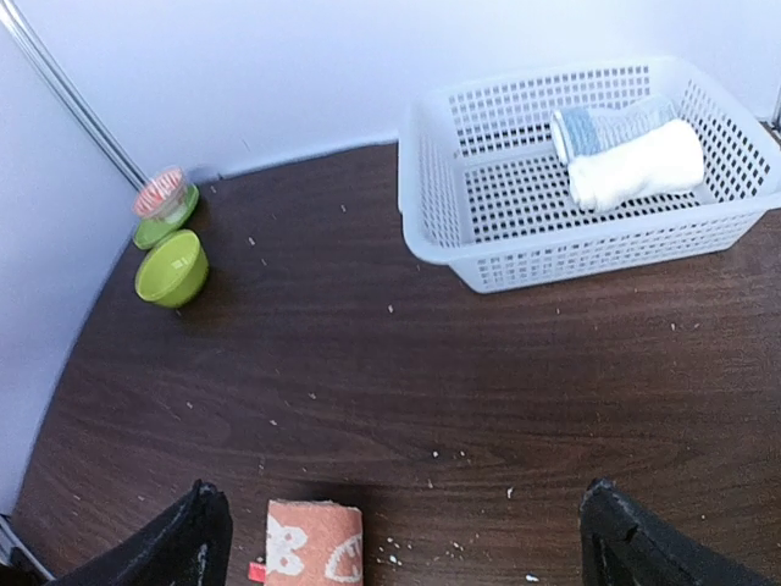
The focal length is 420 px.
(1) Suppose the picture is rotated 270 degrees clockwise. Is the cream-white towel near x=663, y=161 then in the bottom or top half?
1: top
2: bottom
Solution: 1
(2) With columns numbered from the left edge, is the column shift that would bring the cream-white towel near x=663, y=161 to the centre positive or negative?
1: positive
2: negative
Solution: 2
